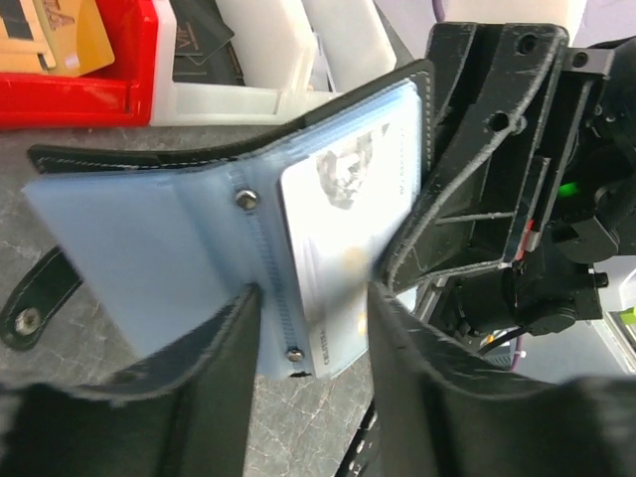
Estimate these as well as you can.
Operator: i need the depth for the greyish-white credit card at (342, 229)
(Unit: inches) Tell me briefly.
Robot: 5.2 inches from the camera.
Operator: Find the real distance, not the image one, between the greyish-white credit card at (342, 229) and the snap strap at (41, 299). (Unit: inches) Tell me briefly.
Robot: My estimate is 7.7 inches.
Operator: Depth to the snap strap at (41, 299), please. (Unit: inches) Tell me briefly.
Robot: Around 9.3 inches.
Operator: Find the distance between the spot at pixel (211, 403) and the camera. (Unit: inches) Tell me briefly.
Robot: The spot at pixel (211, 403) sits about 2.8 inches away.
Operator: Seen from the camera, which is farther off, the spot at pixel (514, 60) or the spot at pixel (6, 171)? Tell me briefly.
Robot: Looks like the spot at pixel (6, 171).
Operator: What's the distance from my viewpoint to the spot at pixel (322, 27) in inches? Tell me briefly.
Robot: The spot at pixel (322, 27) sits about 17.9 inches away.
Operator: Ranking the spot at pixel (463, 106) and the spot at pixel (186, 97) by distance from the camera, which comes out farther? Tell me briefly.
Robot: It would be the spot at pixel (186, 97).
